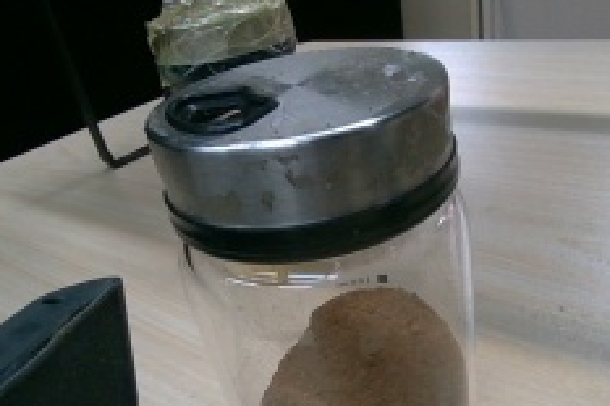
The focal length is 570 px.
Range to the metal shaker lid?
roughly 3.2 inches

The metal shaker lid less wide than 3 inches? Return a boolean.
true

